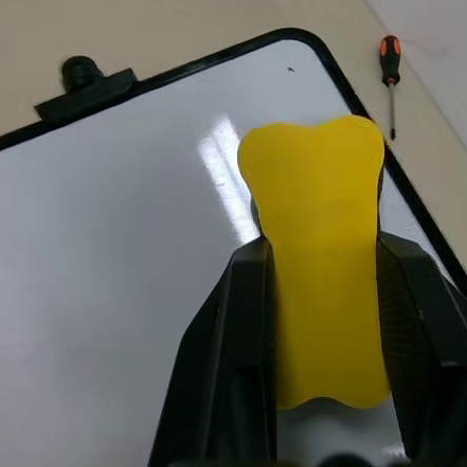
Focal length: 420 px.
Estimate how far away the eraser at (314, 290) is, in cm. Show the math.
Real span ≈ 6.1 cm
Endpoints: (310, 125), (317, 397)
Span in pixels = sqrt((317 - 310)^2 + (397 - 125)^2) = 272 px
Depth = focal length * real span / span in pixels = 420 * 6.1 / 272 = 9.4 cm
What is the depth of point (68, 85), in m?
0.13
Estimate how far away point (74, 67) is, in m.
0.13
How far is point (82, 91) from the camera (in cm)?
12.9
